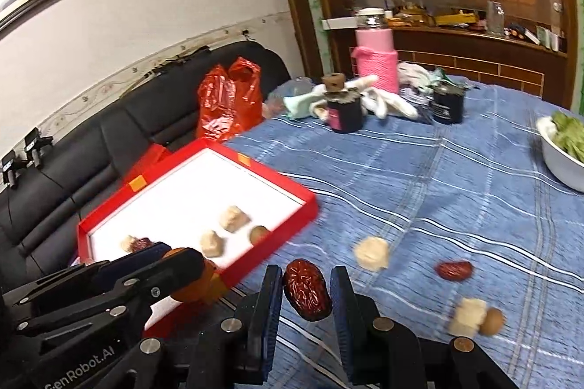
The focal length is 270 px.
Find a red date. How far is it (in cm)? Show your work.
Position in the image: (307, 295)
Edges: (295, 259), (317, 321)
Size in the image = sqrt((317 - 295)^2 + (321 - 259)^2) = 66 px
Actual size ≈ 3.0 cm
Distance = focal length * actual size / size in the image = 270 * 3.0 / 66 = 12.3 cm
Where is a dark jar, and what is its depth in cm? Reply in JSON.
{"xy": [343, 108], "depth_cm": 39.0}
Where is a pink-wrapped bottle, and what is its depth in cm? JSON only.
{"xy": [375, 57], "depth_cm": 43.1}
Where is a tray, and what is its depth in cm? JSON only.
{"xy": [284, 183], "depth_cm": 30.9}
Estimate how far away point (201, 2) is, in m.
1.144
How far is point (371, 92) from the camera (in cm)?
40.7
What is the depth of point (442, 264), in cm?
19.9
